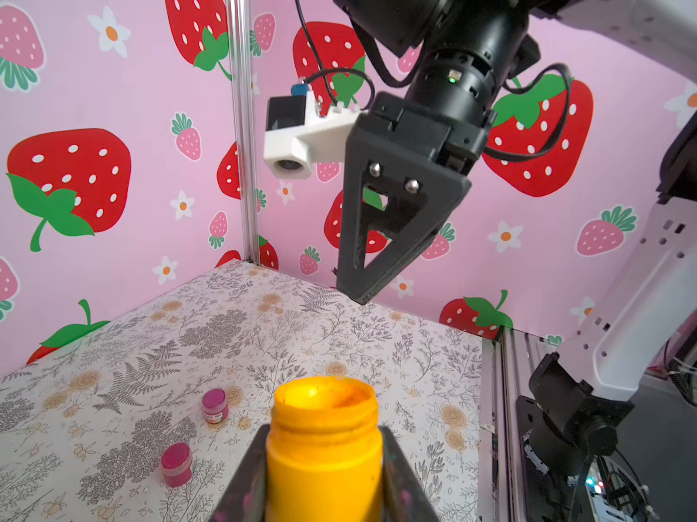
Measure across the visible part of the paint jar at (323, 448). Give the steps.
Real size ~ 2.8 cm
Opposite edges: (266, 448), (382, 450)
Size in the image = sqrt((382 - 266)**2 + (450 - 448)**2) = 116 px
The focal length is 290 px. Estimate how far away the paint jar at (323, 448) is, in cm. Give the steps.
Distance = focal length * real size / size in the image = 290 * 2.8 / 116 = 7.0 cm
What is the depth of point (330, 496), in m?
0.06
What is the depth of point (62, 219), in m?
0.49
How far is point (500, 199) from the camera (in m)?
0.56
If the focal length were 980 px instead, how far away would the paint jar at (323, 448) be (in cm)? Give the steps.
Distance = focal length * real size / size in the image = 980 * 2.8 / 116 = 23.7 cm
